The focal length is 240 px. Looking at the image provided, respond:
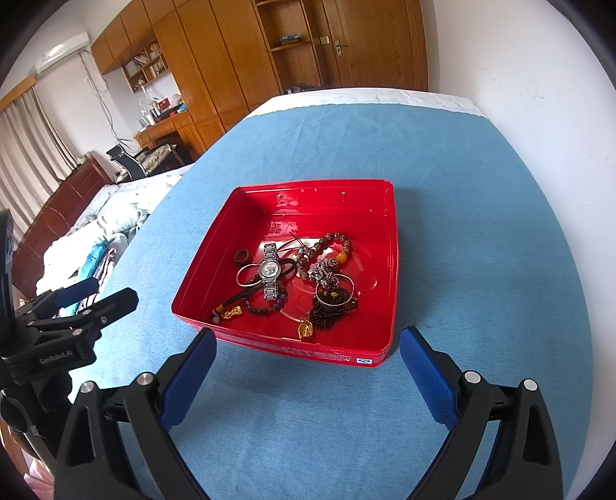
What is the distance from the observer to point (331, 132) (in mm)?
567

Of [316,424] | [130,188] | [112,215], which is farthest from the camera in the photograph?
[130,188]

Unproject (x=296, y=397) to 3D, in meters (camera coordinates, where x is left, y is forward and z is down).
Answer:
(0.012, 0.224, 0.146)

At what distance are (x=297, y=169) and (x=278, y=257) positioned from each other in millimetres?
241

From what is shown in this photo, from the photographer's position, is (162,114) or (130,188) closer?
(130,188)

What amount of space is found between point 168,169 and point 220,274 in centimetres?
228.5

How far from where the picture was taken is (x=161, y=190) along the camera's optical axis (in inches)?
48.21

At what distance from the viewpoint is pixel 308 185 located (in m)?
0.336

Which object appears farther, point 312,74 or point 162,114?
point 162,114

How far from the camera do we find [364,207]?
1.125 feet

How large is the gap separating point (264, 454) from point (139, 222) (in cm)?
145.5

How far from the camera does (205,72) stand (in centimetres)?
154.4

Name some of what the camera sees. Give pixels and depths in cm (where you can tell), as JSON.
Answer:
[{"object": "shallow red tray", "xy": [389, 269]}, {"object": "silver bangle", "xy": [243, 278]}, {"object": "dark ring", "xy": [243, 255]}, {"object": "blue cloth", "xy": [481, 192], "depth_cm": 34.1}, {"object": "silver watch", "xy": [268, 271], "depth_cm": 31.0}]

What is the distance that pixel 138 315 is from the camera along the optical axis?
1.107 ft

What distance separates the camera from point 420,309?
0.828 ft

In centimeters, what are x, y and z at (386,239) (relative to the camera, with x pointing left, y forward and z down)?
(-11.3, 32.3, -3.2)

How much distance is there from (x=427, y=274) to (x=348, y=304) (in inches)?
4.38

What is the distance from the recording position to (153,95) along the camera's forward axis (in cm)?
215.8
